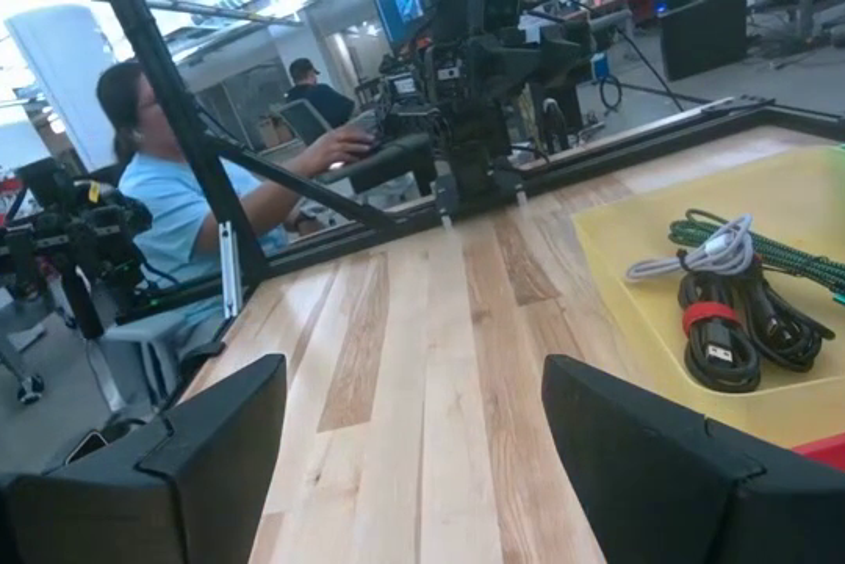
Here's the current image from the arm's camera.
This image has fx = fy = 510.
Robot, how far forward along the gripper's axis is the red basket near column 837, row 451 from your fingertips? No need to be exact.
around 6 cm

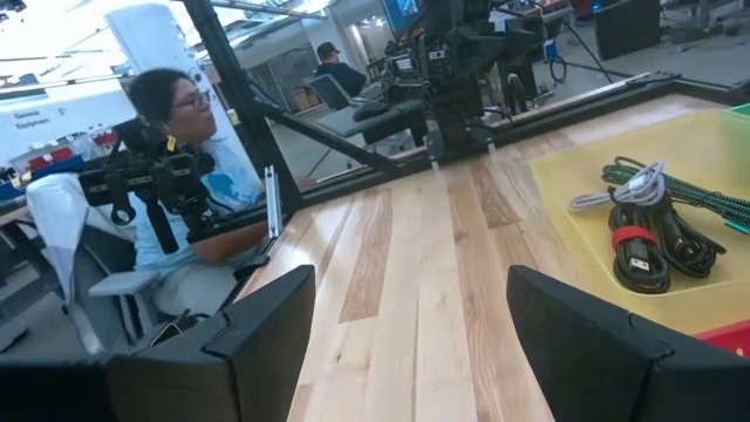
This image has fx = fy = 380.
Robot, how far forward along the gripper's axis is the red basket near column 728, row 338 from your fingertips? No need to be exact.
around 7 cm

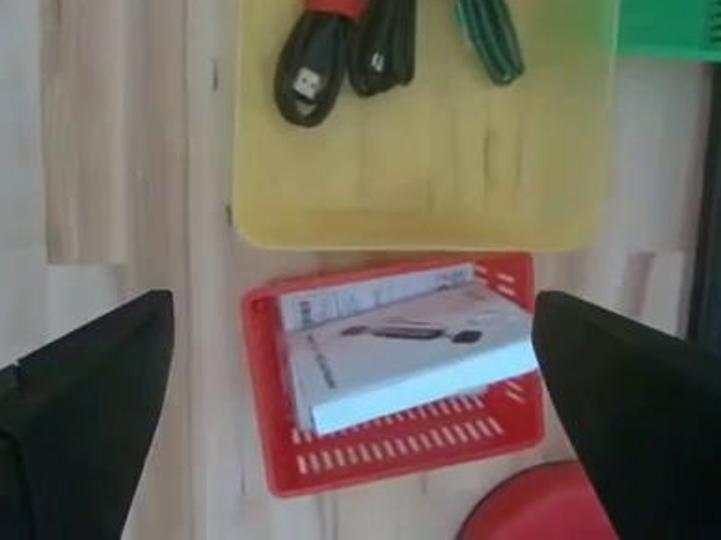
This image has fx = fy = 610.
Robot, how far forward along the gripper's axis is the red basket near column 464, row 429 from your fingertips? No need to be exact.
around 18 cm

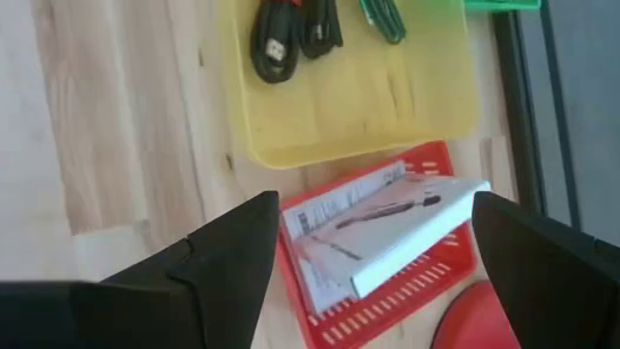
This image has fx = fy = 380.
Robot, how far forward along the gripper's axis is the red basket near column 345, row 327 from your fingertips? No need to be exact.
around 12 cm

